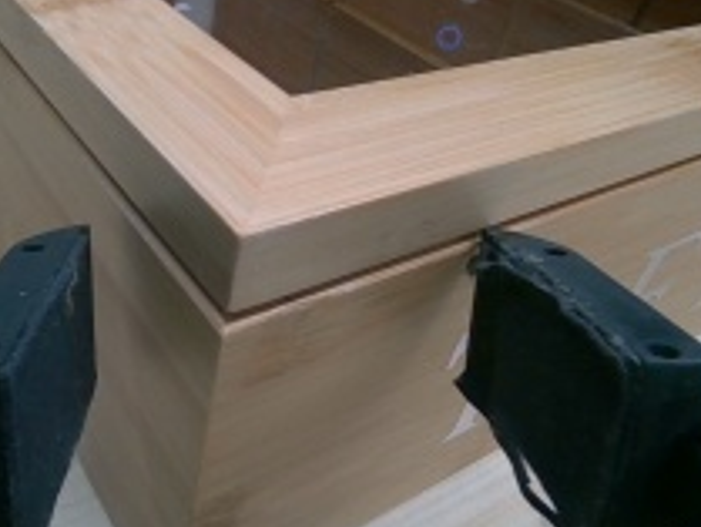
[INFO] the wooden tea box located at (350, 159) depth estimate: 84mm
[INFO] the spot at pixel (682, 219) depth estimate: 153mm
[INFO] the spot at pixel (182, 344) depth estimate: 84mm
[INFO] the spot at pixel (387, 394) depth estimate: 107mm
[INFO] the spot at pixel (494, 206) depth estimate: 96mm
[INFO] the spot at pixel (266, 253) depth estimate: 73mm
